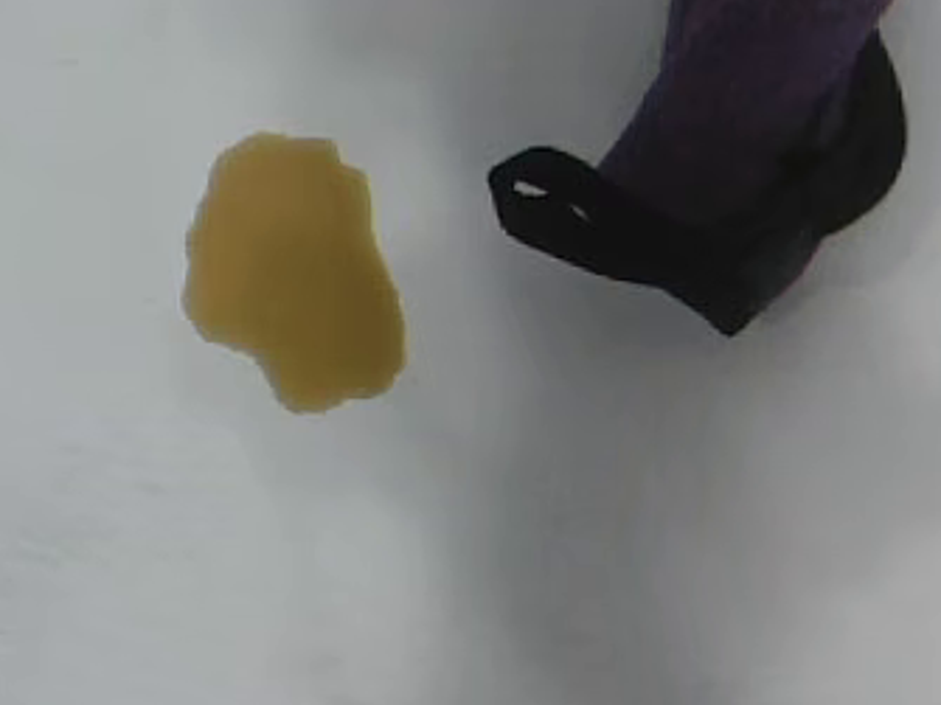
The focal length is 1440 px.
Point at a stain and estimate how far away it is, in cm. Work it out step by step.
Location: (287, 282)
Opposite edges: (247, 137), (321, 411)
Apparent size = √((321 − 247)² + (411 − 137)²) = 284 px
True size ≈ 7.1 cm
Depth = focal length × true size / apparent size = 1440 × 7.1 / 284 = 36.0 cm
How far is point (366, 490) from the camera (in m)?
0.354
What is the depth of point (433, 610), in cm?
34.6
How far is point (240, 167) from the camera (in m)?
0.360
